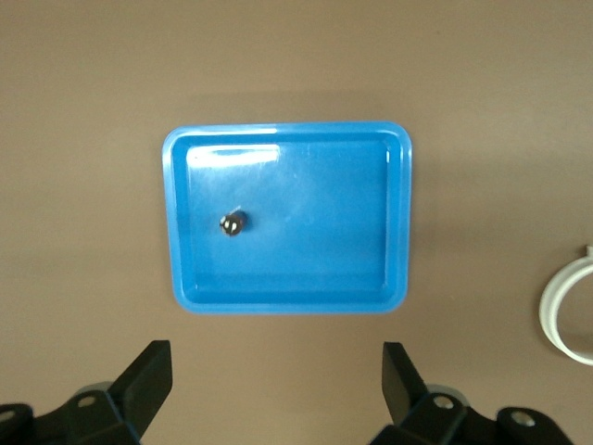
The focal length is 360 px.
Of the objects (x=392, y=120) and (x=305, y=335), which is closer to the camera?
(x=392, y=120)

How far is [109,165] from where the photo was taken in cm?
51.2

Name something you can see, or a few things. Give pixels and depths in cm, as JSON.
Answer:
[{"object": "blue tray", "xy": [288, 300], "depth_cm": 52.4}]

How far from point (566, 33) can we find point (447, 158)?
217mm

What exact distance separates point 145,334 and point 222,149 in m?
0.310

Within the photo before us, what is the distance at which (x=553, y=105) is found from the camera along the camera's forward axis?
19.14 inches

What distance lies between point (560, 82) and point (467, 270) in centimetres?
28.4

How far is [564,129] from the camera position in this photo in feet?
1.612

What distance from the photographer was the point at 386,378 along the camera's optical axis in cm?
14.4

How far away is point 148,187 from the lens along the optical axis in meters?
0.516

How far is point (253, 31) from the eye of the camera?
47.7cm

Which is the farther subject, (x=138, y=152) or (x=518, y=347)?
(x=518, y=347)

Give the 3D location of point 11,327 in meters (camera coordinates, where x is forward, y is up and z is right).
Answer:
(0.558, -0.158, -0.451)

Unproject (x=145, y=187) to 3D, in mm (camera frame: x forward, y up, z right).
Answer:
(517, 56, -222)

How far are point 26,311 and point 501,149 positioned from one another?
29.47 inches

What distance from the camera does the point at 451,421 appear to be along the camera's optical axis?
3.78 inches

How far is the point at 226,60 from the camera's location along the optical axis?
484mm
